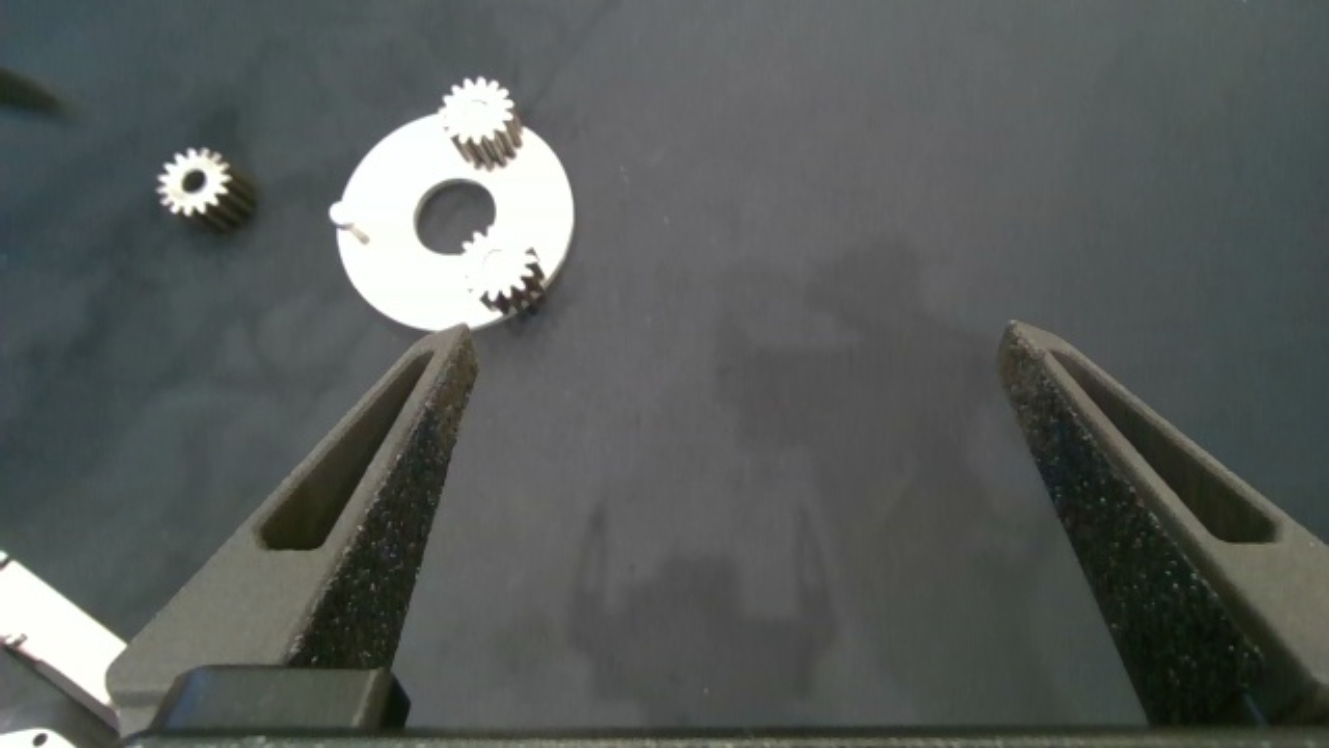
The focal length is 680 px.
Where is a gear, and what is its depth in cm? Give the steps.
Location: (482, 123)
Opposite edges: (453, 138), (514, 108)
Apparent size = sqrt((514 - 453)**2 + (138 - 108)**2) = 68 px
True size ~ 3.8 cm
Depth = focal length * true size / apparent size = 680 * 3.8 / 68 = 38.0 cm
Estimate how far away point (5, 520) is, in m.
0.368
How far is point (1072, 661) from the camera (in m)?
0.332
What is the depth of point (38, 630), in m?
0.355
